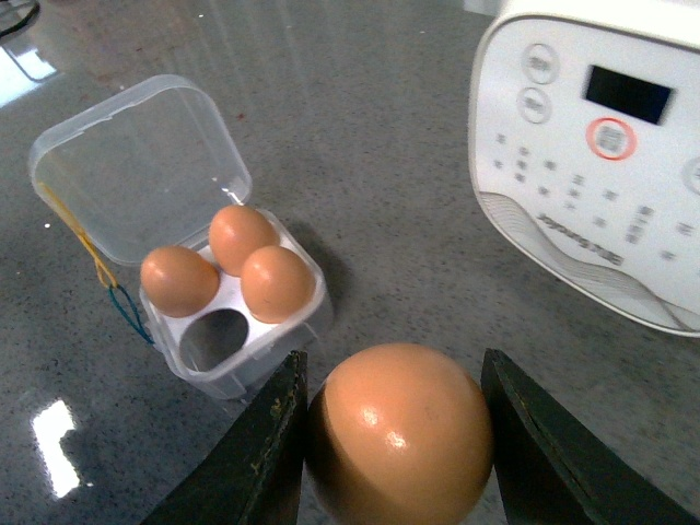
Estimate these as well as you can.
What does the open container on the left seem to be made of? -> Clear plastic
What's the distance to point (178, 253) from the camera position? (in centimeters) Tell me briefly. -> Looks like 26.5cm.
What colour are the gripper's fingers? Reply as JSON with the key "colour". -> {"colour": "black"}
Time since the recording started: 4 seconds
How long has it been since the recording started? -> 4 seconds
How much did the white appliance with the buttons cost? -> I can't tell its price from the photo.
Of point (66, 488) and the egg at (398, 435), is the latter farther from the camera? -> no
